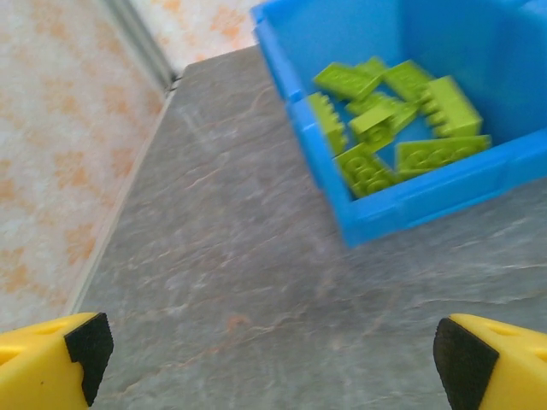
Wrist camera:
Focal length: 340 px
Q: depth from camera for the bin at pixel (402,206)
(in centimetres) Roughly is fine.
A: 22 cm
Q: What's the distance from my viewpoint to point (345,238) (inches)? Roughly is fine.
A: 9 in
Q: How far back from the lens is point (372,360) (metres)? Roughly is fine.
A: 0.21 m
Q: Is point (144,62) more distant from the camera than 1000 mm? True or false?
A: false
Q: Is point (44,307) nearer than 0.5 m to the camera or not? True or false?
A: true
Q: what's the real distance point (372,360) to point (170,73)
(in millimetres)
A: 564 mm
